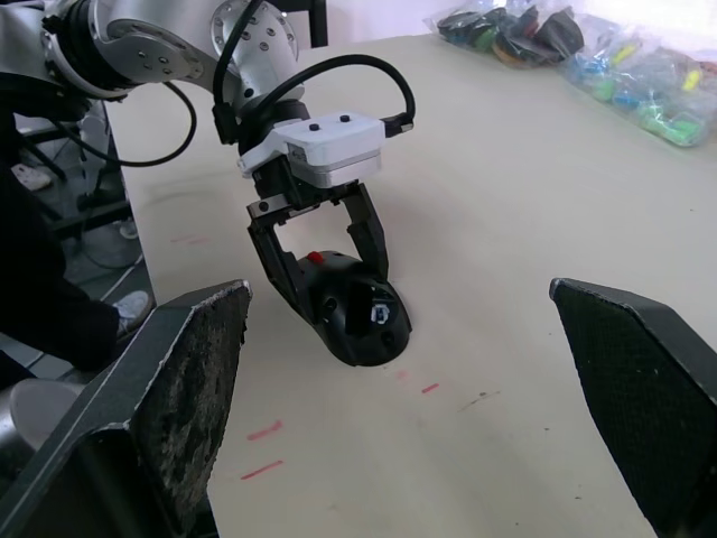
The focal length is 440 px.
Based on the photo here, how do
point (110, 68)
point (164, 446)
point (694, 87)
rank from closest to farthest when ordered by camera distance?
point (164, 446), point (110, 68), point (694, 87)

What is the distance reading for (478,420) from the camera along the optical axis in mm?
243

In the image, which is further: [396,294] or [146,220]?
[146,220]

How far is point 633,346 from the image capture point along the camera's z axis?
7.2 cm

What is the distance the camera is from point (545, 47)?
71.1 centimetres

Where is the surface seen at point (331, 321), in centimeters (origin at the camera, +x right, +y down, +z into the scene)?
(-1.6, 3.5, 28.0)

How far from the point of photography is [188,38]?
0.260 m

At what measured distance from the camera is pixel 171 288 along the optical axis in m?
0.332

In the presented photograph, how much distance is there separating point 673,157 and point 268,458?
20.14 inches

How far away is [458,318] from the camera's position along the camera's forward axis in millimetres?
303

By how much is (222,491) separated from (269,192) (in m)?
0.169

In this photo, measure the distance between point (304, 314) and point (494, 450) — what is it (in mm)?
136

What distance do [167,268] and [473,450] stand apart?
26.2 cm

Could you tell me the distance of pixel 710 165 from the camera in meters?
0.459

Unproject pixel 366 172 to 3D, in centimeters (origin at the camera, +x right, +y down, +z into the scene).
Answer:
(0.6, -5.0, 23.8)

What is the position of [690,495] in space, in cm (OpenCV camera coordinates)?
(4.7, 3.3, 6.2)

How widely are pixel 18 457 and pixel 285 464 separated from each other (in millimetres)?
240

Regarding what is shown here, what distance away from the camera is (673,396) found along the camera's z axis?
2.50 inches

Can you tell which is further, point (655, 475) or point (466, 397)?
point (466, 397)

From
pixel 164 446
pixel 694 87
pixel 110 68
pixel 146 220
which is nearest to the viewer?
pixel 164 446

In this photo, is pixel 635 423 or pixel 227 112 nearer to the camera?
pixel 635 423

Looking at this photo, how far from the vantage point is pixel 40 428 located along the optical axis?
36.8 centimetres

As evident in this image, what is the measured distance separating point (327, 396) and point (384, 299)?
0.070 meters
